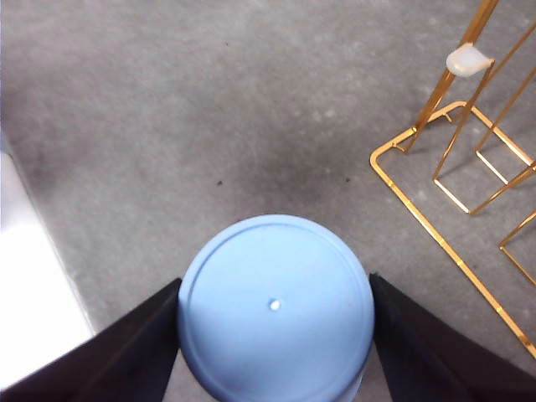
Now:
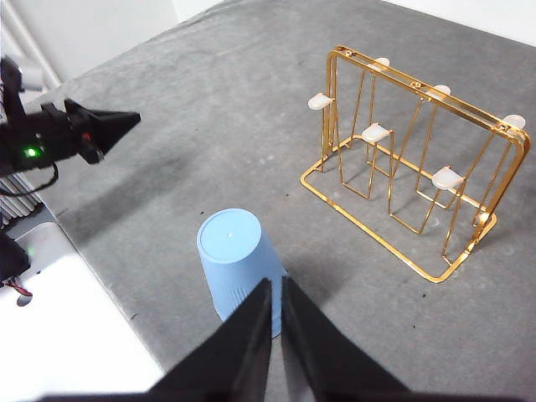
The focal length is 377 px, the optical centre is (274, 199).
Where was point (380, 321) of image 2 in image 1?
out of view
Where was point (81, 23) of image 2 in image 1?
out of view
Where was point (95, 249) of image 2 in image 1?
[59, 210]
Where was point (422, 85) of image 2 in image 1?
out of view
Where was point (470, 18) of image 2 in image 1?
out of view
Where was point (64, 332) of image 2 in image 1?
[3, 334]
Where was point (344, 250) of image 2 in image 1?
[423, 291]
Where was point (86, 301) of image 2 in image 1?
[38, 292]
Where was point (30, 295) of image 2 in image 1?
out of view
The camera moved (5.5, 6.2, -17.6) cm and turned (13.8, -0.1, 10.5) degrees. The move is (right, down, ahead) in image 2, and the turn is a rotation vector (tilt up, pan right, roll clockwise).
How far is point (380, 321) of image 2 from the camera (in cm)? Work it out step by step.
In image 1: out of view, so can't triangulate
Depth: about 40.6 cm
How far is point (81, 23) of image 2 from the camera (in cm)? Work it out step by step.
In image 1: out of view, so can't triangulate
Depth: about 135.1 cm
